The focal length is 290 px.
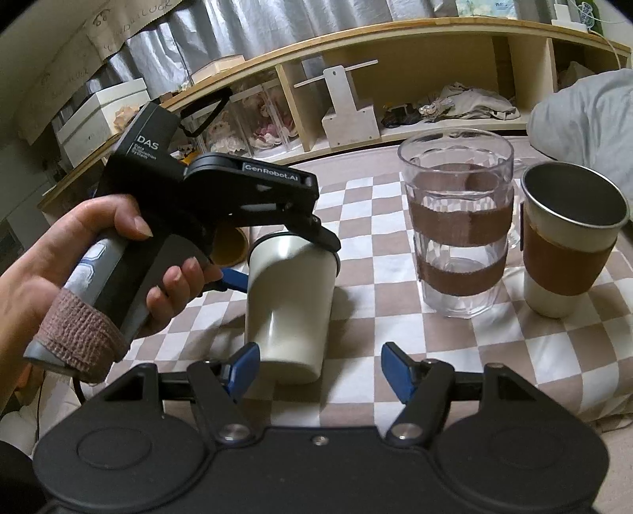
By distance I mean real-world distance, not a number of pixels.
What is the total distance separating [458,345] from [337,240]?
0.125 meters

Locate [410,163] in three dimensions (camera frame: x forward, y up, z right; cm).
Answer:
(16.0, 6.5, 5.2)

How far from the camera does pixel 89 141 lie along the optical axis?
0.706 meters

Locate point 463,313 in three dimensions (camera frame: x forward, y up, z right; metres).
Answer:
(0.213, -0.031, 0.112)

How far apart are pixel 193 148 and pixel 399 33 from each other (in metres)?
0.729

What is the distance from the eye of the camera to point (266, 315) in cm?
20.0

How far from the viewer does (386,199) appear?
373 mm

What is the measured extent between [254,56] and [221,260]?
820 mm

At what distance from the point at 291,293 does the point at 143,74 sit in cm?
119.7

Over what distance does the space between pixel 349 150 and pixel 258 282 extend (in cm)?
59.5

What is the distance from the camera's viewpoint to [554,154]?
447mm

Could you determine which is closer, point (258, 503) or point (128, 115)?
point (258, 503)

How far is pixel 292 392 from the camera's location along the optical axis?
0.708 ft

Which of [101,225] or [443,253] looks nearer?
[101,225]

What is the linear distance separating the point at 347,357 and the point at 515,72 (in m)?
1.002

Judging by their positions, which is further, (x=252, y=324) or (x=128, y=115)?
(x=128, y=115)

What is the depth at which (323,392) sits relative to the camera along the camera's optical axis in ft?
0.684

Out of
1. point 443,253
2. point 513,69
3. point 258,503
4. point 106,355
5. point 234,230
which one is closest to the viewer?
point 258,503

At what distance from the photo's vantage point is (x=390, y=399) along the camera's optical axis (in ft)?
0.621

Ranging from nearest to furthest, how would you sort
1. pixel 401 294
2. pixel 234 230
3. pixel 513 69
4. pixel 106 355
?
1. pixel 106 355
2. pixel 401 294
3. pixel 234 230
4. pixel 513 69

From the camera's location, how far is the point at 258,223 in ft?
0.635

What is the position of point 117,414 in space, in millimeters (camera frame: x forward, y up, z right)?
(52, -34, -49)

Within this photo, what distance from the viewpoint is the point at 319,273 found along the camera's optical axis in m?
0.219
